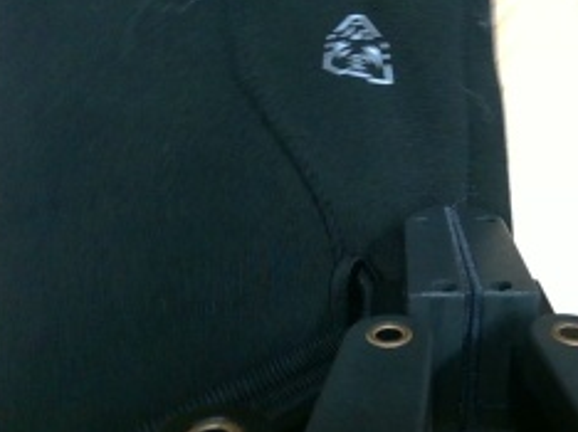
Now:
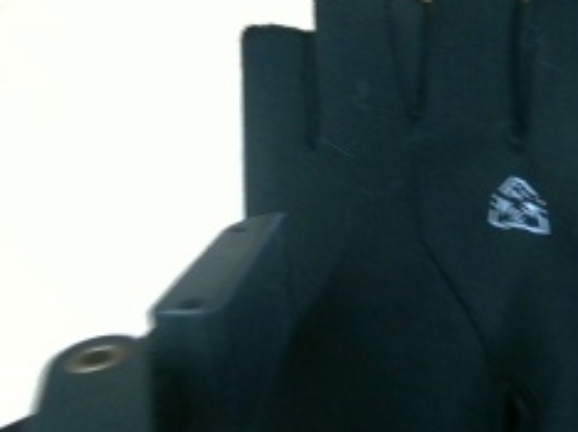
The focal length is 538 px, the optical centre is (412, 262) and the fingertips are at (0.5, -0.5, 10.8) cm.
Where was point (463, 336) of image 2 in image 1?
[291, 196]
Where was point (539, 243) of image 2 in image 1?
[382, 95]
